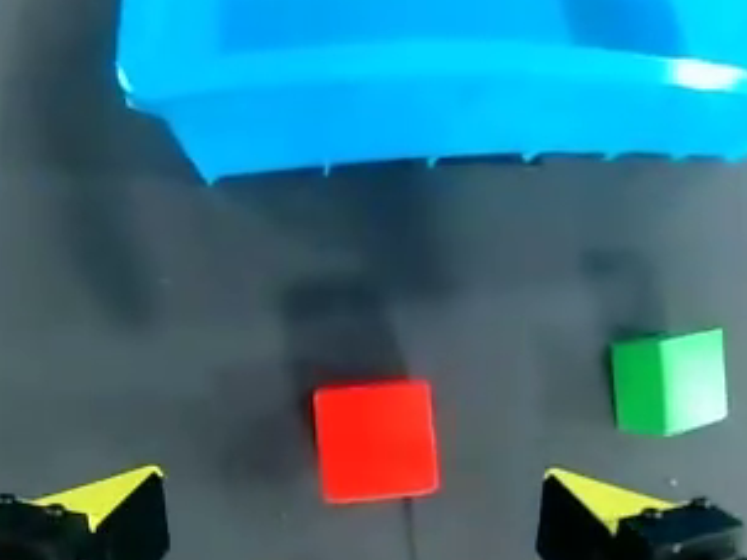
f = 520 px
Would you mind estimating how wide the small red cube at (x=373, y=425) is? Around 2.8 centimetres, I'd say.
